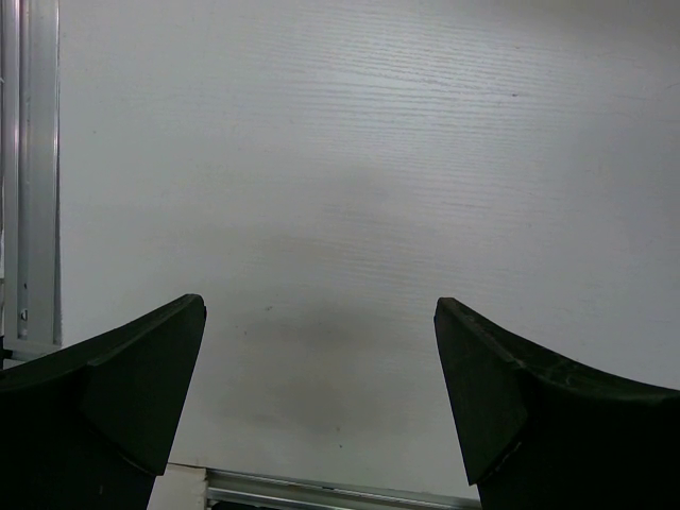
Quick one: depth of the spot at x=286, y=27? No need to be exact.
That's 27 cm.
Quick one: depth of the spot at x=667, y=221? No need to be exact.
That's 28 cm.
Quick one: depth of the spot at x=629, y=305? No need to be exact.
That's 29 cm.
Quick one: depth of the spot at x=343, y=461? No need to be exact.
That's 32 cm.
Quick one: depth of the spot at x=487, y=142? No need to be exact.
That's 27 cm.
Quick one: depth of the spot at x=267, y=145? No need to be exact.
That's 28 cm.
